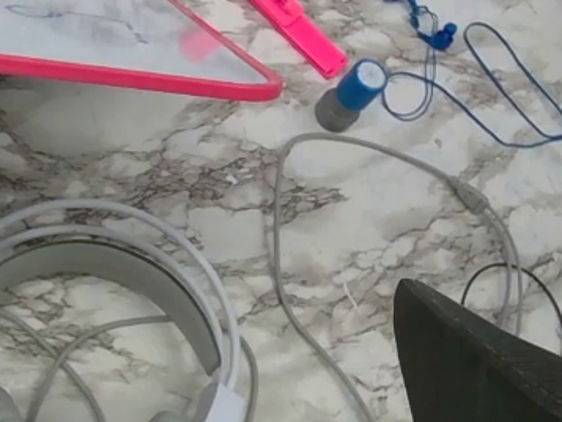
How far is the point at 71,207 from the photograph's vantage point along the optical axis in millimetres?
448

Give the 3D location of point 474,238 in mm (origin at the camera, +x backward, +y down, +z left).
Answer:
(-558, 22, -153)

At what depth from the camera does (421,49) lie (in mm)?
602

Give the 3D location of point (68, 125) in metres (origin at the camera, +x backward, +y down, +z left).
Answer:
(-0.467, -0.060, 0.150)

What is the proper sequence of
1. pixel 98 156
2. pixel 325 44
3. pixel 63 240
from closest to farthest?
pixel 63 240 → pixel 98 156 → pixel 325 44

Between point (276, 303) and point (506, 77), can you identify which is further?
point (506, 77)

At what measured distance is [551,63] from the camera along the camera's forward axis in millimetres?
654

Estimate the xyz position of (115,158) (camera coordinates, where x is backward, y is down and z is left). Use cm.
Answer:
(-47.2, -3.7, 11.7)

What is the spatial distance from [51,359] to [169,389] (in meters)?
0.077

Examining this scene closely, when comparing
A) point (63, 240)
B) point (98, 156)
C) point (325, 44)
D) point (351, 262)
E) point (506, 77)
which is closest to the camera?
point (63, 240)

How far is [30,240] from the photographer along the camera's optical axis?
42.9 cm

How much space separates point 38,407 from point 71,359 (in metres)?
0.034

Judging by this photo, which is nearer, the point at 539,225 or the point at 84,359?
the point at 84,359

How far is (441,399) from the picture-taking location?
0.120 m

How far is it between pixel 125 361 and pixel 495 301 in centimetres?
29.1

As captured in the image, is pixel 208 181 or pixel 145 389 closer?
pixel 145 389

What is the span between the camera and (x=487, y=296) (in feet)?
1.786

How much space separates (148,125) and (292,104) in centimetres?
11.7

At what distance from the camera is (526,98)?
62.7 centimetres

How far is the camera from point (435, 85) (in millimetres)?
595

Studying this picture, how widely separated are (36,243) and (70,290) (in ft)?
0.123

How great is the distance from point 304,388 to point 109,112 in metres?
0.237

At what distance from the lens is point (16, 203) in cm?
43.7
